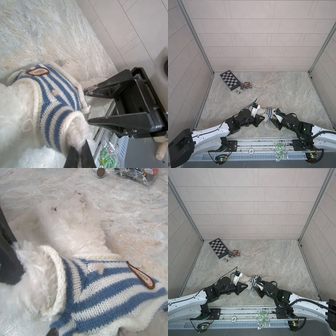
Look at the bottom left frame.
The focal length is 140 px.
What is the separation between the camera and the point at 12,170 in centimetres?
47.6

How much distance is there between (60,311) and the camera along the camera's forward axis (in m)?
0.099

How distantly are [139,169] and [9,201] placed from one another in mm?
353

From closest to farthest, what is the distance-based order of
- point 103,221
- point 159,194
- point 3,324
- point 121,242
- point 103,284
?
point 103,284
point 3,324
point 121,242
point 103,221
point 159,194

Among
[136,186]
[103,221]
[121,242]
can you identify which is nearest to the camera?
[121,242]

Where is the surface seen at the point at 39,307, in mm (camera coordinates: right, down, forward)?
(-31, 37, 95)

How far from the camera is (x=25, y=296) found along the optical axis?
92 millimetres

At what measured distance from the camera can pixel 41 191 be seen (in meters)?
0.395

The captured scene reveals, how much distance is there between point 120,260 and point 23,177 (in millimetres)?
441

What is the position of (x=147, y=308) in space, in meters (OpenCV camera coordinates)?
(0.055, 0.045, 0.116)

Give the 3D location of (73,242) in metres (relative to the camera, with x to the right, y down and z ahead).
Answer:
(-0.012, -0.009, 0.160)

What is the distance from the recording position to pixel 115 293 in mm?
113

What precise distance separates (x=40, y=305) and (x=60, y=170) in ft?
1.505

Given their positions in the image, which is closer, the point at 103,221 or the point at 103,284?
the point at 103,284

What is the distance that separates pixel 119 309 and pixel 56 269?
57 mm

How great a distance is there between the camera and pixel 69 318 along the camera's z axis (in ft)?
0.336

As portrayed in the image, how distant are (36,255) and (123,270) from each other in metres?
0.085

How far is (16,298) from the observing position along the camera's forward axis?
0.302 feet

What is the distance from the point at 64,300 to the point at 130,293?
5.8 centimetres

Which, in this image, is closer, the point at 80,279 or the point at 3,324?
the point at 80,279

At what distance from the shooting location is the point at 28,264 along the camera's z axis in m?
0.094

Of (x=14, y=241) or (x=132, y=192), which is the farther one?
(x=132, y=192)

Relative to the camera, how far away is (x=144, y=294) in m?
0.128
